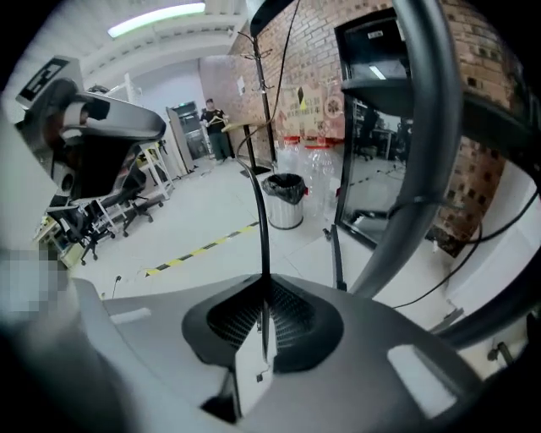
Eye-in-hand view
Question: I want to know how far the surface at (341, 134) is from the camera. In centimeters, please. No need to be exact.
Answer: About 47 cm from the camera.

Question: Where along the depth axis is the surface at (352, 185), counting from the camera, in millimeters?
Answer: It's about 523 mm away.

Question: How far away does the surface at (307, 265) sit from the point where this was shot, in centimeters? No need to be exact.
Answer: It's about 54 cm away.

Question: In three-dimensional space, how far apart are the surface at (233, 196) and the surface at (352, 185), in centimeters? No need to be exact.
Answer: The distance is about 105 cm.

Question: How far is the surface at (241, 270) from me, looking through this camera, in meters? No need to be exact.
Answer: Around 0.57 m.

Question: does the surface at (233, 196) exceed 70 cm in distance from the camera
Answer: Yes.

